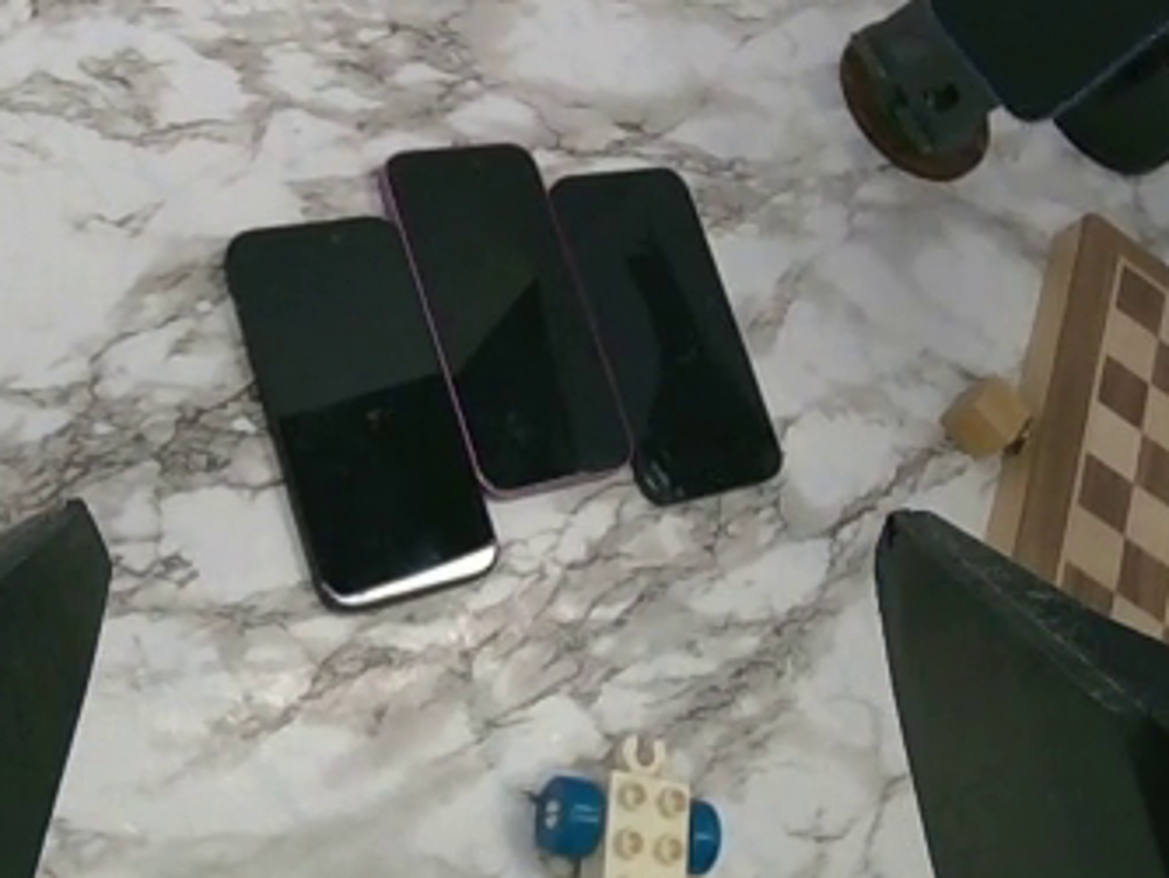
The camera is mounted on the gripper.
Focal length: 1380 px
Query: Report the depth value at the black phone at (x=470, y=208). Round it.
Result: about 56 centimetres
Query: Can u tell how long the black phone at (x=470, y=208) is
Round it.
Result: about 14 centimetres
